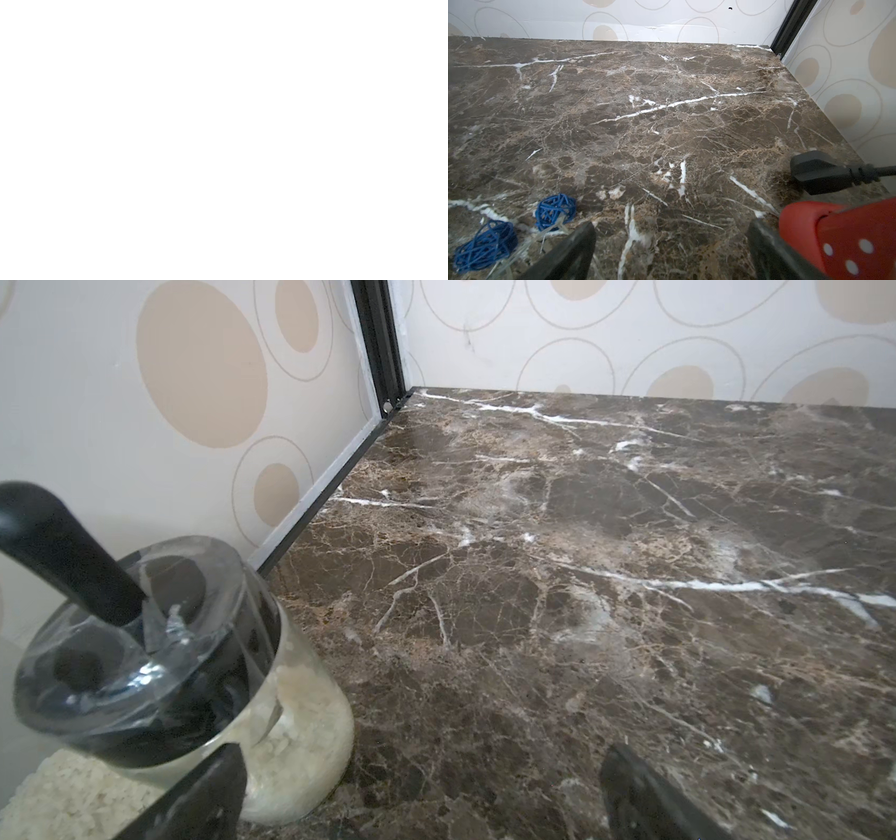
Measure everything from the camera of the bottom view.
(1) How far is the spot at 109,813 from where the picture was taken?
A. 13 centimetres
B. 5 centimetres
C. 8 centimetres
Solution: A.
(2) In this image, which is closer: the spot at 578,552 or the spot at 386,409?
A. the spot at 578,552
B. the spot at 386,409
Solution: A.
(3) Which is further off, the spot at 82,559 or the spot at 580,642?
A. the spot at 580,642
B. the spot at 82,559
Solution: A.
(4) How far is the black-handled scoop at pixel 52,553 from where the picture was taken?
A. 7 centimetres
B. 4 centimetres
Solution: A.
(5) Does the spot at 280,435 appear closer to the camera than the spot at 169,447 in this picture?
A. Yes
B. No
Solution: B.
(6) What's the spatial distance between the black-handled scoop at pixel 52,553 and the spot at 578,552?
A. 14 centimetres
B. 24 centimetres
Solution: B.
